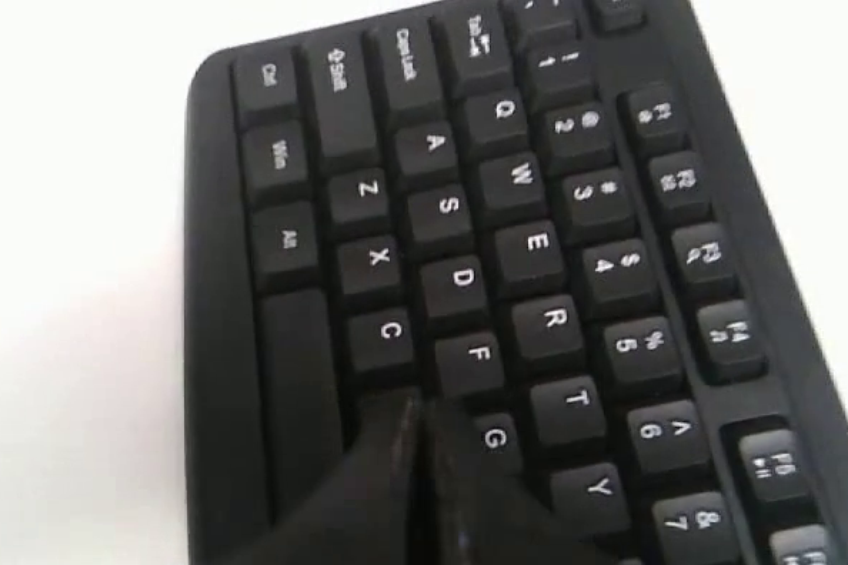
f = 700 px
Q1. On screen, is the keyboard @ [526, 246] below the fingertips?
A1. no

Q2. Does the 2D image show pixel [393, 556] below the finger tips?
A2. yes

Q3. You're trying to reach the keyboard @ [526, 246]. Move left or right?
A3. right

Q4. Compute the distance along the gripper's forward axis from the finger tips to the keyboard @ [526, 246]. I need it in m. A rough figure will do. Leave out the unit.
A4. 0.06

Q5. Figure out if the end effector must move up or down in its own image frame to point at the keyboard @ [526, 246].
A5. up

